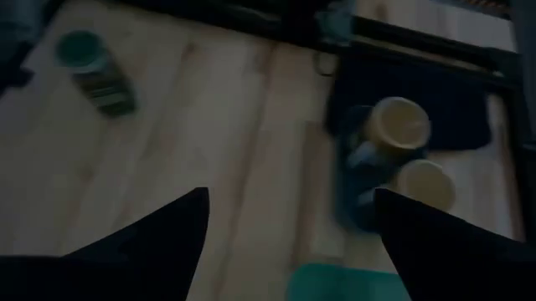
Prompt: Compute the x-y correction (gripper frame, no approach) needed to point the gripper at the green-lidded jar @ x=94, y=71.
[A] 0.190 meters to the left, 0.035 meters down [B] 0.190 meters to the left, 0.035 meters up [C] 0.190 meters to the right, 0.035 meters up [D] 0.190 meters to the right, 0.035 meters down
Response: [B]

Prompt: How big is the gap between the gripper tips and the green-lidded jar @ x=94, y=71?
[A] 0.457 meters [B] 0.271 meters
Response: [B]

